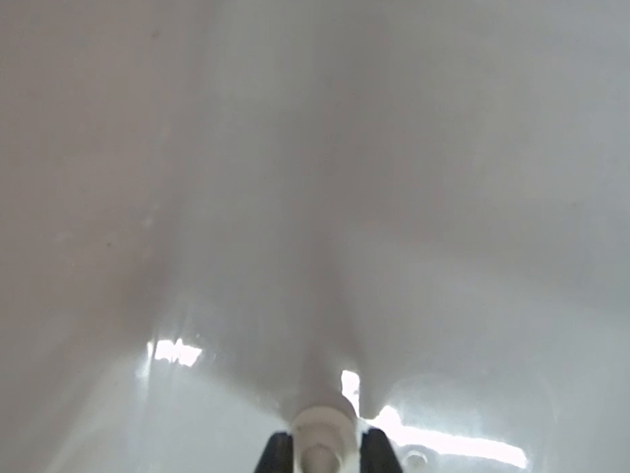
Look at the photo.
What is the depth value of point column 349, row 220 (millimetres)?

92

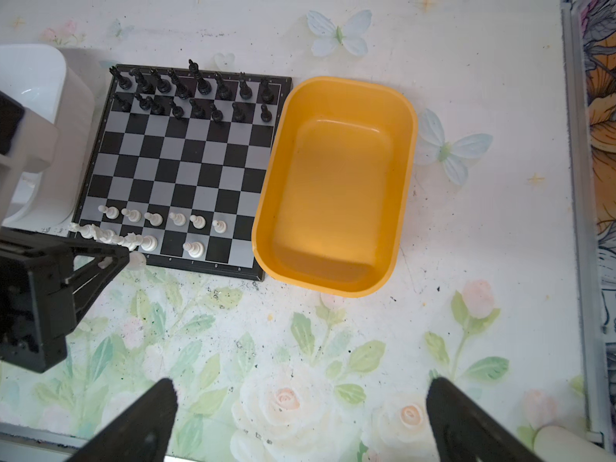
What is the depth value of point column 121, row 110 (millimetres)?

396

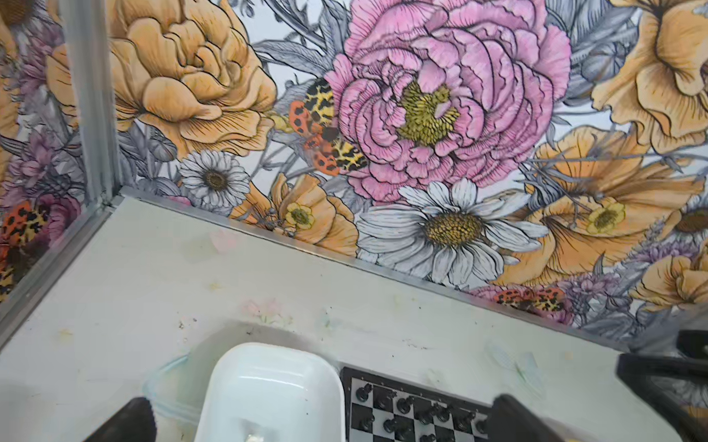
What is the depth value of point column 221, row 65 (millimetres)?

494

